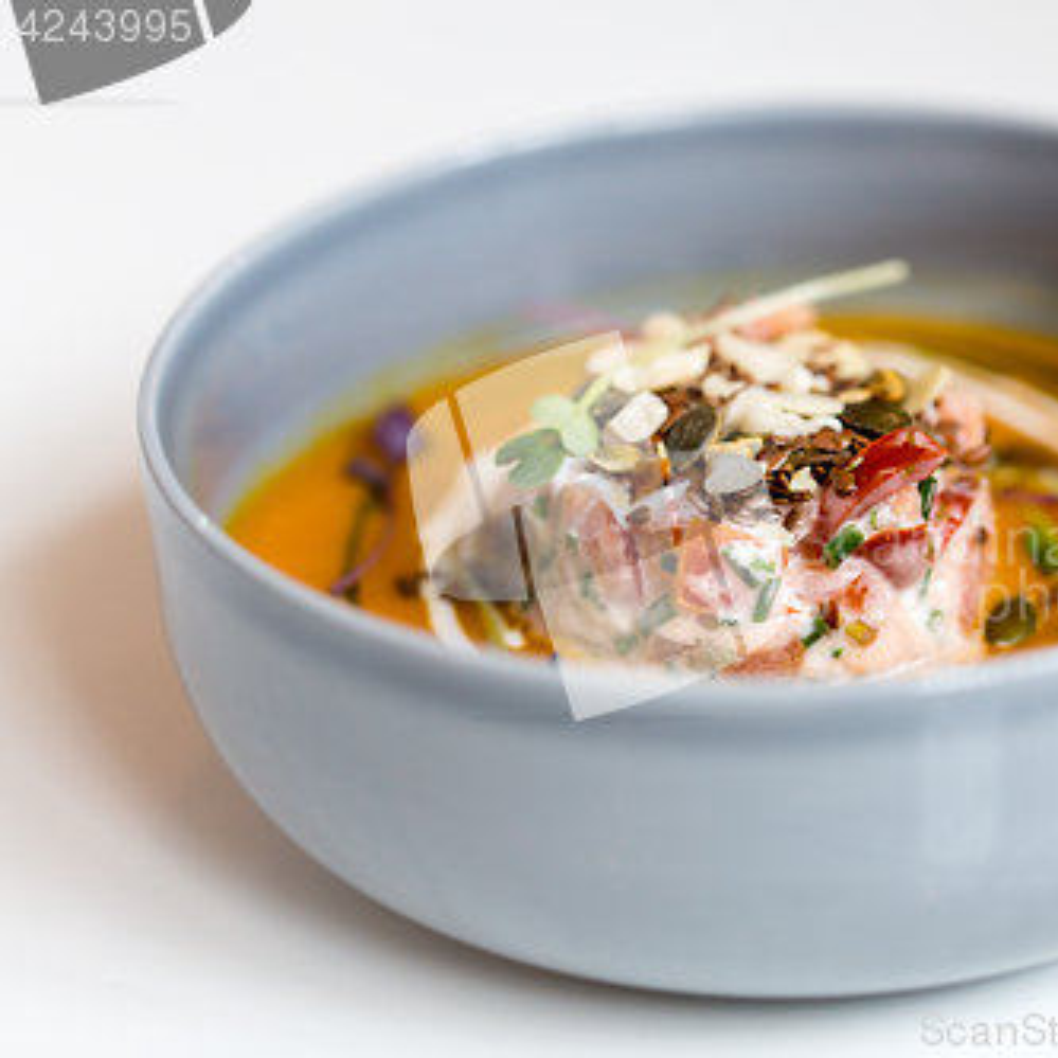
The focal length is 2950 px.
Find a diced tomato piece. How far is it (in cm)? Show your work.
Location: (881, 478)
Opposite edges: (811, 532), (929, 436)
Size in pixels = √((929 - 811)² + (532 - 436)²) = 152 px
Real size ≈ 2.1 cm
Depth = focal length × real size / size in pixels = 2950 × 2.1 / 152 = 40.8 cm
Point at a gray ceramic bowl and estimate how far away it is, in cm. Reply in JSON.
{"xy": [779, 760], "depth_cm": 34.0}
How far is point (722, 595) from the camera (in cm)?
40.4
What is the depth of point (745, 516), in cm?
40.9
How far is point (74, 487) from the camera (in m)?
0.492
